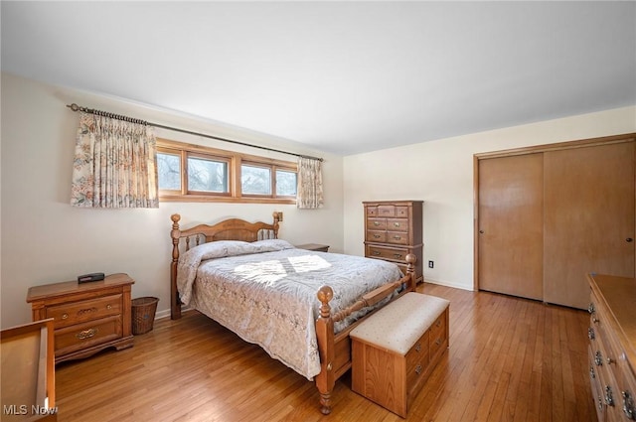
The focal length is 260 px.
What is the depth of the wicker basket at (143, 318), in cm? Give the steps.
Edge pixels: (144, 296), (144, 334)
Physical size: about 38.1 cm
Size in the image = 334 - 296 = 38 px
Distance from the camera = focal length * physical size / size in the image = 260 * 38.1 / 38 = 260.7 cm
